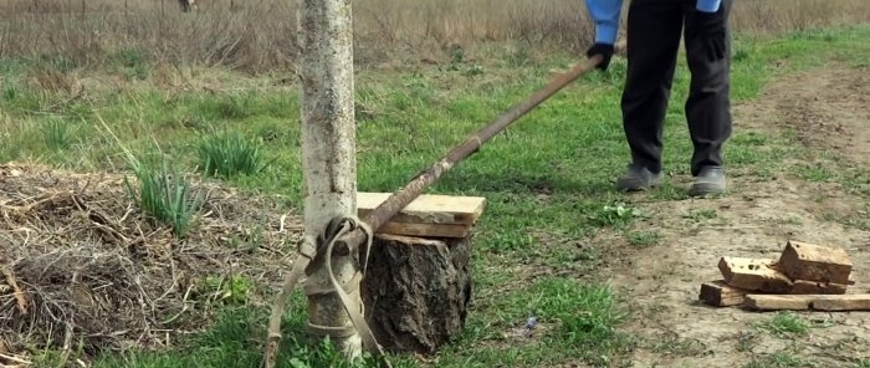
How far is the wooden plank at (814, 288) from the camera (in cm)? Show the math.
Endpoints: (791, 286), (847, 287)
True size: about 19.7 cm
Size in the image = sqrt((847 - 791)^2 + (287 - 286)^2) = 56 px
Focal length: about 1050 px
Depth = focal length * true size / size in the image = 1050 * 19.7 / 56 = 369.4 cm
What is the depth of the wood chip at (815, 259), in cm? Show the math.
Endpoints: (779, 257), (852, 269)
True size: about 25.6 cm
Size in the image = sqrt((852 - 779)^2 + (269 - 257)^2) = 74 px
Depth = focal length * true size / size in the image = 1050 * 25.6 / 74 = 363.2 cm
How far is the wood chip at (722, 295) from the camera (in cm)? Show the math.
Endpoints: (699, 288), (744, 300)
True size: about 16.0 cm
Size in the image = sqrt((744 - 699)^2 + (300 - 288)^2) = 47 px
Depth = focal length * true size / size in the image = 1050 * 16.0 / 47 = 357.4 cm
